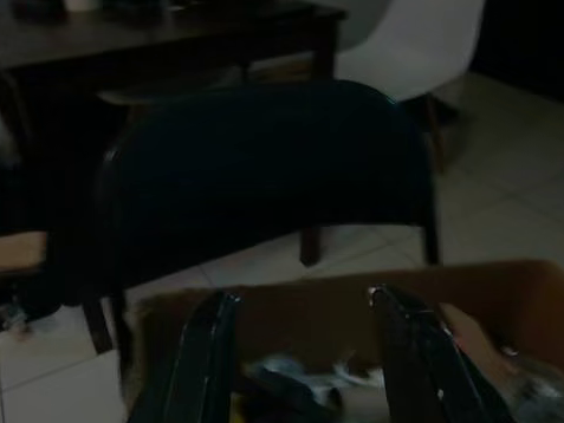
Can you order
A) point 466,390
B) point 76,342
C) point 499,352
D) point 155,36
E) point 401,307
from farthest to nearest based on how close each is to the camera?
point 76,342
point 155,36
point 499,352
point 401,307
point 466,390

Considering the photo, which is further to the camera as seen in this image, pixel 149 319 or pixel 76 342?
pixel 76 342

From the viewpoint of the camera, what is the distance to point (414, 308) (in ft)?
0.315

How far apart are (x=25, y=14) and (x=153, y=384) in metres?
1.137

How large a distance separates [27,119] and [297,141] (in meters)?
0.494

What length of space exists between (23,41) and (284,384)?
0.754m

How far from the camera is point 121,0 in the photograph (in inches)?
41.48

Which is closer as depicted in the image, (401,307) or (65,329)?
(401,307)

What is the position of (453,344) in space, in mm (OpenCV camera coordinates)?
(29, 23, 84)

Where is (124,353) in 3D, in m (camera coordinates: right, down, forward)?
(-0.174, 0.158, 0.524)

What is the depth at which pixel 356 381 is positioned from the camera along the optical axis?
1.768 ft

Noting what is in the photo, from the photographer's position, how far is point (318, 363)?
57.2 cm

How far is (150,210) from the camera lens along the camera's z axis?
0.537 metres

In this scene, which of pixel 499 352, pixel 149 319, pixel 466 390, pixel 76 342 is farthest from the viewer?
pixel 76 342

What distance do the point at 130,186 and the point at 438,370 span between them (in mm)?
489

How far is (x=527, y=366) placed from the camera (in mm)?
541

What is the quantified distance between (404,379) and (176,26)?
93.8 centimetres

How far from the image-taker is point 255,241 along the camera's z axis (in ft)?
1.998

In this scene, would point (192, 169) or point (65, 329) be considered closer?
point (192, 169)

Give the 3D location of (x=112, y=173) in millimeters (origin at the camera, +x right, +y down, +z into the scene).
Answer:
(-184, -41, 520)

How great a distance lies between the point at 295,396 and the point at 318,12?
802 mm

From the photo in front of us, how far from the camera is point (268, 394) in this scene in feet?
1.522

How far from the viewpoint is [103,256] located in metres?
0.535
